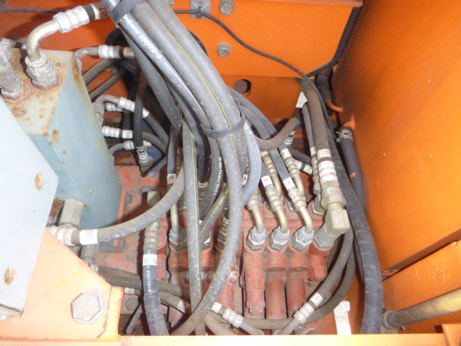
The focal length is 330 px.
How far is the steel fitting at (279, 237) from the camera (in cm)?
47.5
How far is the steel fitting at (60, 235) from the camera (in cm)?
45.0
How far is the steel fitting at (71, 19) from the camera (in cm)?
35.5
